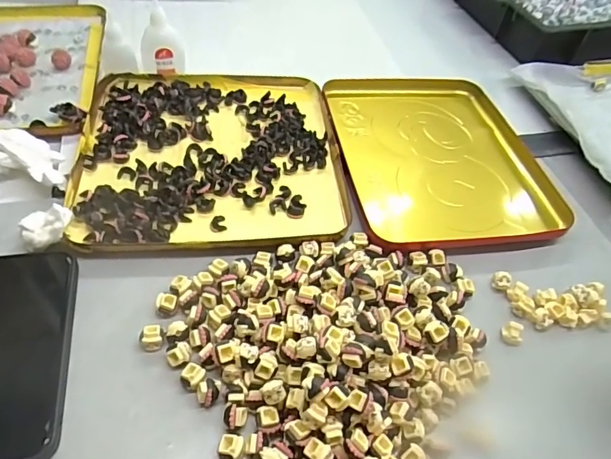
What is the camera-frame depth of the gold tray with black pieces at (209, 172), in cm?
46.2
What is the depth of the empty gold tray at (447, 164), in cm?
49.5
